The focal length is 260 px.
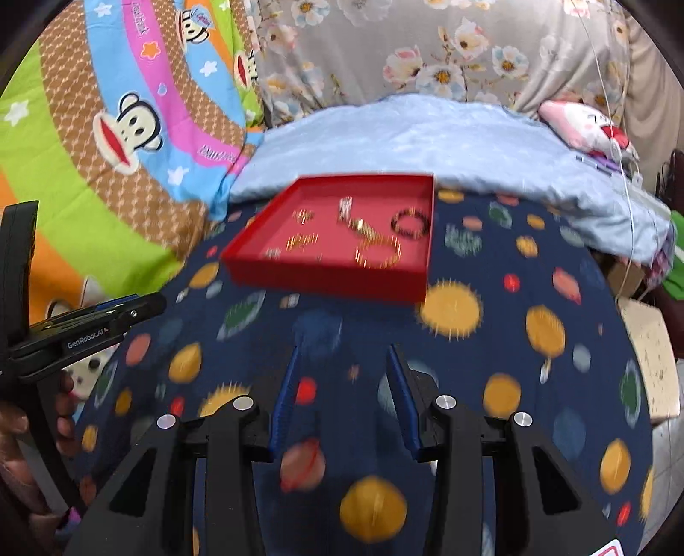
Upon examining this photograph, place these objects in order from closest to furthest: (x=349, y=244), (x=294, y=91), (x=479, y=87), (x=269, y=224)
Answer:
(x=349, y=244) → (x=269, y=224) → (x=479, y=87) → (x=294, y=91)

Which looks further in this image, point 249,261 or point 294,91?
point 294,91

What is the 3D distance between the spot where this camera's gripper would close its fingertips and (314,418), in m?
0.099

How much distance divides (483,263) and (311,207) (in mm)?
300

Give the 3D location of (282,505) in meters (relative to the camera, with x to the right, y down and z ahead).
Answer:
(-0.045, 0.161, 0.143)

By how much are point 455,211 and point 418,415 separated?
376 mm

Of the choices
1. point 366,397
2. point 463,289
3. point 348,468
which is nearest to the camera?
point 348,468

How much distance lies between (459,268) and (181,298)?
377mm

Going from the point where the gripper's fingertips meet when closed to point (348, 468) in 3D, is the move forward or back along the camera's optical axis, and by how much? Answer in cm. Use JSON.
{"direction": "forward", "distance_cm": 3.2}

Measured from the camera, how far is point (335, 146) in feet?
1.960

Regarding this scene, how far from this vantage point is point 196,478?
0.157 m

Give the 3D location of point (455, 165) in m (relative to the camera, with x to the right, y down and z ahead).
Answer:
(0.216, -0.235, 0.437)

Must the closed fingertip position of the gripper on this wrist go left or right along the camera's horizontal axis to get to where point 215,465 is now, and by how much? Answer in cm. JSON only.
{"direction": "left", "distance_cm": 3.3}

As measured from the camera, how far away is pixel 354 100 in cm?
98.6

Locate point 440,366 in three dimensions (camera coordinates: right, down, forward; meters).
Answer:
(0.083, 0.067, 0.209)

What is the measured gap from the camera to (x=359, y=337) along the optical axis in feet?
0.803

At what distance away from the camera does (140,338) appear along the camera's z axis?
28.7cm

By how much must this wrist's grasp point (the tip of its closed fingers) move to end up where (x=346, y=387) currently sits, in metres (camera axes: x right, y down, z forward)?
(0.002, 0.047, 0.082)

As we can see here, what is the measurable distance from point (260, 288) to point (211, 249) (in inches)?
7.08

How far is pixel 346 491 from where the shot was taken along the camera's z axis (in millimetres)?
148

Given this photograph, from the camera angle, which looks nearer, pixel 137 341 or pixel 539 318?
pixel 539 318

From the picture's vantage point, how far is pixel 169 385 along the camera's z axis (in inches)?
9.04

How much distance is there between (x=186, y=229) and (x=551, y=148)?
1021 mm

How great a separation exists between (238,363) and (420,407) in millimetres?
215

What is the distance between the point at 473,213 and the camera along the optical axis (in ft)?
1.210

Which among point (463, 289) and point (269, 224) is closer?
point (463, 289)

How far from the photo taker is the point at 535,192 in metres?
0.370
